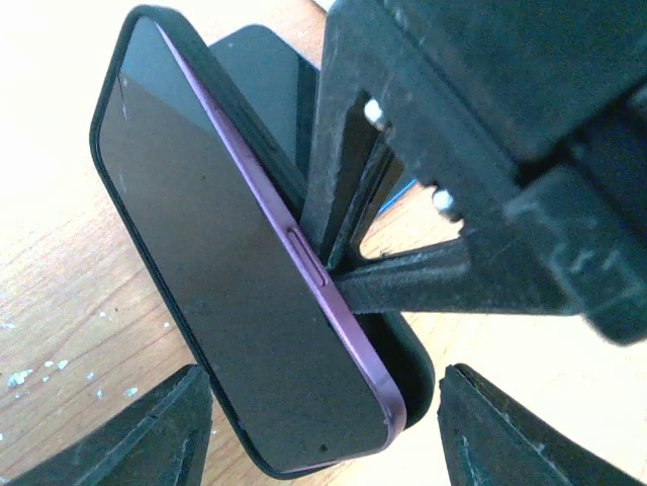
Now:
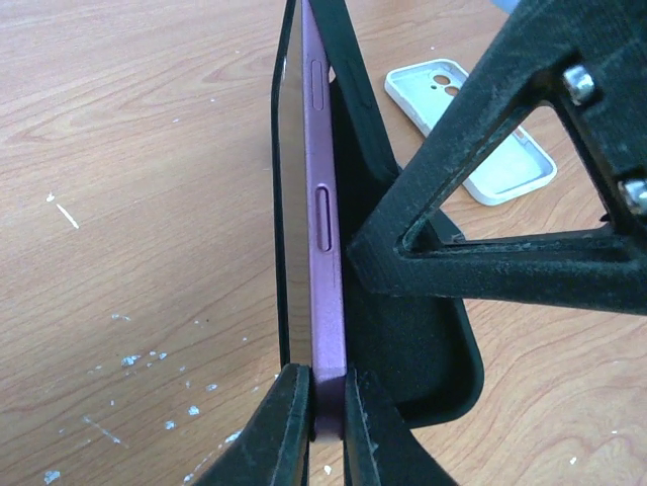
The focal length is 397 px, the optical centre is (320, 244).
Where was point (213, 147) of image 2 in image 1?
hidden
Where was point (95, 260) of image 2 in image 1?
out of view
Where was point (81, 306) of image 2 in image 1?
out of view
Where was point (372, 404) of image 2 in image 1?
on the gripper
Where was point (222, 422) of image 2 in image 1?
hidden
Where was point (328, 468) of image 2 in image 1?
hidden
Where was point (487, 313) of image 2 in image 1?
hidden
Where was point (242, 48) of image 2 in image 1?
out of view
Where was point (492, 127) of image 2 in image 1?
on the gripper
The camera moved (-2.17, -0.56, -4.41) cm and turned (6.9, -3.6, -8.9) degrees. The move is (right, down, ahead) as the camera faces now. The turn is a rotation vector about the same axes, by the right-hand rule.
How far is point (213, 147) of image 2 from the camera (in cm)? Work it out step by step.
Same point in image 1: hidden, so can't triangulate
Depth ≈ 28.7 cm
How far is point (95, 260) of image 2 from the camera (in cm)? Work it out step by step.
Same point in image 1: out of view, so can't triangulate
Depth ≈ 23.0 cm
